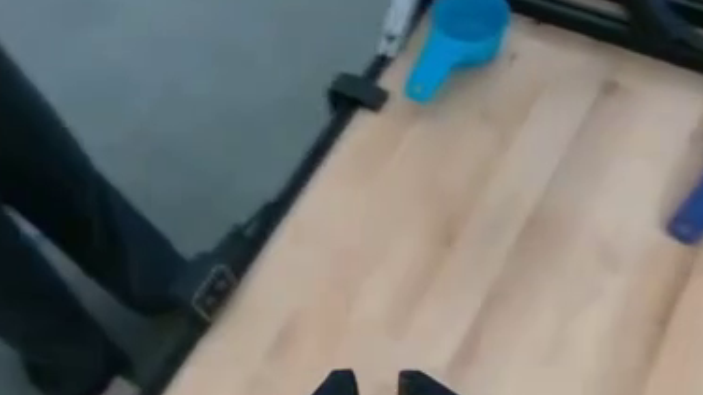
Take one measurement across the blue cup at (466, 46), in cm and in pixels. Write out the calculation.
Actual size ≈ 6.7 cm
Edge pixels: (430, 35), (494, 56)
Size in the image = sqrt((494 - 430)^2 + (56 - 35)^2) = 67 px
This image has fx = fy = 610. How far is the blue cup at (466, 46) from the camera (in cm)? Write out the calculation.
Depth = focal length * actual size / size in the image = 610 * 6.7 / 67 = 61.0 cm
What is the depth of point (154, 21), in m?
1.696
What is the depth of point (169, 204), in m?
1.451
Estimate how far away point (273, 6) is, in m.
1.663
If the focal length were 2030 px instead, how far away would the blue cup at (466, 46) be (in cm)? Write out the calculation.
Depth = focal length * actual size / size in the image = 2030 * 6.7 / 67 = 203.0 cm
